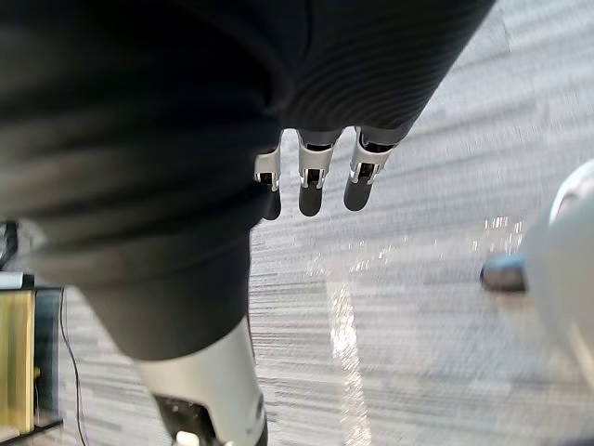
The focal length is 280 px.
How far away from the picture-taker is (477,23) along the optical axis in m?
0.064

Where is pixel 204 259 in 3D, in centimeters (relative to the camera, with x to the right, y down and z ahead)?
(-1.7, 0.5, 5.5)

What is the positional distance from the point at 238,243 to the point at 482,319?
0.577 m

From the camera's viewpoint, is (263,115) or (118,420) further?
(118,420)

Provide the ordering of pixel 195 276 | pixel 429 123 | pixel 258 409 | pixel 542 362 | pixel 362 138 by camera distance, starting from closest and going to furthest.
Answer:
pixel 195 276
pixel 258 409
pixel 362 138
pixel 542 362
pixel 429 123

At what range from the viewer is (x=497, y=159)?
50.5cm

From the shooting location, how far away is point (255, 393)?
7.5cm

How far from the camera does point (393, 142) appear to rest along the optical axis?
4.81 inches

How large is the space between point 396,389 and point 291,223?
1.375 ft

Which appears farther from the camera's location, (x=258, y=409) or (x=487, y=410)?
(x=487, y=410)

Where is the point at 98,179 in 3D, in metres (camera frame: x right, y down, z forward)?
(-0.030, -0.008, 0.044)

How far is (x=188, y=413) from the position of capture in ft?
0.205

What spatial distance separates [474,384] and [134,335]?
616 mm

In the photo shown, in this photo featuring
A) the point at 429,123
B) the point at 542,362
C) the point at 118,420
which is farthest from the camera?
the point at 118,420

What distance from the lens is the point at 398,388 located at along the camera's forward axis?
0.558 meters

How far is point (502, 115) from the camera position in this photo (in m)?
0.505

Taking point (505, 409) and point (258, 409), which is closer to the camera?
point (258, 409)

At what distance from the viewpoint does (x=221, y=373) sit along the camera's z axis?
0.210ft

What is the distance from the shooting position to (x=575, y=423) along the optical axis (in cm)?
42.0

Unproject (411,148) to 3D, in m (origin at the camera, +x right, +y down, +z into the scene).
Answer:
(0.248, -0.175, 0.576)

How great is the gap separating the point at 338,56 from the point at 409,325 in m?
0.585

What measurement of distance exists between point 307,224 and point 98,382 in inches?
43.18

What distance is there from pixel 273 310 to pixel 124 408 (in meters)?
0.762
